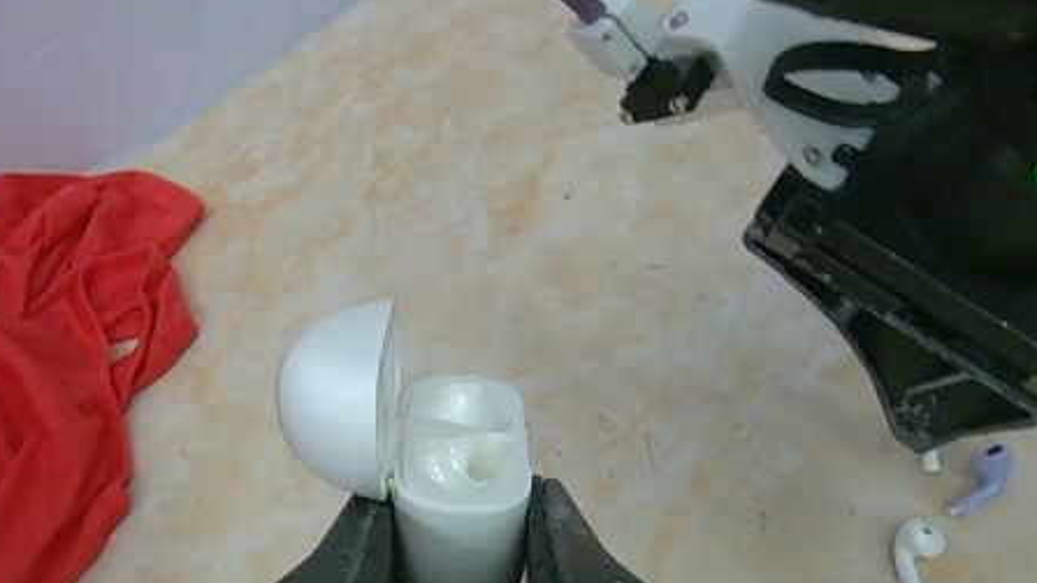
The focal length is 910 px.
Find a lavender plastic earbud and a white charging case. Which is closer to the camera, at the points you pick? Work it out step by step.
Lavender plastic earbud: pixel (994, 465), depth ≈ 33.9 cm
White charging case: pixel (437, 449), depth ≈ 13.5 cm
Depths: 13.5 < 33.9
Answer: white charging case
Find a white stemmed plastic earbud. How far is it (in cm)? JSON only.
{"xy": [917, 542], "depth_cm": 33.3}
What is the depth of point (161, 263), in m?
0.531
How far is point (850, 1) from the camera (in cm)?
17.2
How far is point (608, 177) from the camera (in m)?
0.490
